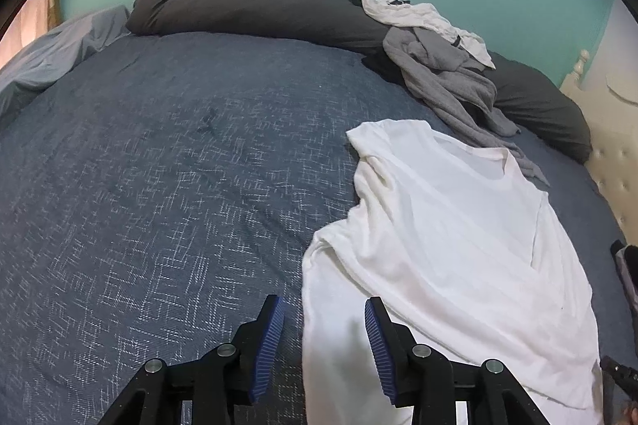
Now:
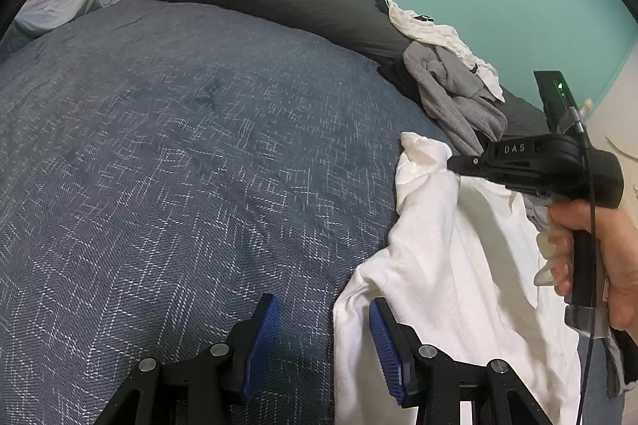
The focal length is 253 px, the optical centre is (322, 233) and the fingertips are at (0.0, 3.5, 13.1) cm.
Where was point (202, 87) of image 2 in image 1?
[201, 118]
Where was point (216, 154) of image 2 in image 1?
[217, 170]
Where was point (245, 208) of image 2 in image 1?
[241, 203]
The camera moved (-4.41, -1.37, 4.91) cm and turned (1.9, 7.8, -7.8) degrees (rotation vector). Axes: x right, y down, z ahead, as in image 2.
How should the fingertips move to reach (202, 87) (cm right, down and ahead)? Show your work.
In image 1: (201, 118)
Lens distortion: too large to triangulate
Depth by eye ≈ 17.5 cm
Right of the camera ≈ -10.5 cm
Down from the camera ≈ -12.6 cm
Offset = (right, down, depth) - fingertips = (-10.5, -12.6, 17.5) - (0.0, 3.5, 13.1) = (-10.5, -16.1, 4.4) cm
Between the fingers? no
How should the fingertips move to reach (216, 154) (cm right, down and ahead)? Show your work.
In image 1: (217, 170)
Lens distortion: noticeable, but triangulation still works here
With the camera's turn undone = (217, 170) rotated by (-1.9, -7.8, 7.8) degrees = (185, 158)
Parallax in x = 185 - 216 = -31 px
Pixels from centre = 185 - 322 = -137 px
Depth = (focal length * move right - pixels from centre * move ahead) / parallax = (253 * (-4.41) - (-137) * 4.91) / (-31) = (-1115.73 - (-672.67)) / (-31) = -443.06 / (-31) = 14.3 cm
Right of the camera ≈ -6.7 cm
Down from the camera ≈ -4.9 cm
Offset = (right, down, depth) - fingertips = (-6.7, -4.9, 14.3) - (0.0, 3.5, 13.1) = (-6.7, -8.4, 1.2) cm
Between the fingers? no
